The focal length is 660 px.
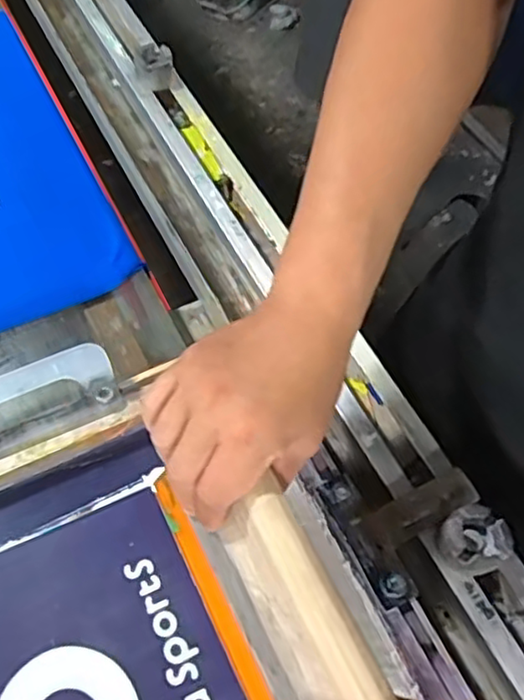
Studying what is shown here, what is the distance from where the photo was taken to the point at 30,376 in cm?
43.9

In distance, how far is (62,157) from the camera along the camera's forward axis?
602 mm

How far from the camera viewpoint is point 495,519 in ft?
1.465

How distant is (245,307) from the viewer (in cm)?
55.2

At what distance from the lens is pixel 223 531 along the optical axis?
401mm

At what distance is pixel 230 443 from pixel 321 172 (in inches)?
6.26

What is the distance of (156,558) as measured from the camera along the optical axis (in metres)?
0.454

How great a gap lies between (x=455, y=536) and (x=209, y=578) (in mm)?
155

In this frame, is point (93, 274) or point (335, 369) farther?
point (93, 274)

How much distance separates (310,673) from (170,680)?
112 mm

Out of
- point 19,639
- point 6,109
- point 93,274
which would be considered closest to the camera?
point 19,639

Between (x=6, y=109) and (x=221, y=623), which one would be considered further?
(x=6, y=109)

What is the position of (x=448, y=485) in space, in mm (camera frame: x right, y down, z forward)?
(117, 87, 461)

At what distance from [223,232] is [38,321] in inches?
7.21

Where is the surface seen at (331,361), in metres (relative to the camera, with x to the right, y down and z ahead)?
(0.036, 0.005, 0.374)

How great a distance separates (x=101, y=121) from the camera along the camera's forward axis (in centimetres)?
64.6

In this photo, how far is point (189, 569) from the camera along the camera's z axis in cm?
45.2

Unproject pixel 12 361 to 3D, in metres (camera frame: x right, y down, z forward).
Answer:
(-0.205, 0.009, 0.511)

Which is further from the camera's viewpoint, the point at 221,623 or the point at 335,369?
the point at 221,623

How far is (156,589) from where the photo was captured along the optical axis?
0.446 metres

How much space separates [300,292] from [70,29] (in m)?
0.509

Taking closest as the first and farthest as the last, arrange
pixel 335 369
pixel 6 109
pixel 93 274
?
pixel 335 369
pixel 93 274
pixel 6 109

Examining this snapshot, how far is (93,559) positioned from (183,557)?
0.062 meters
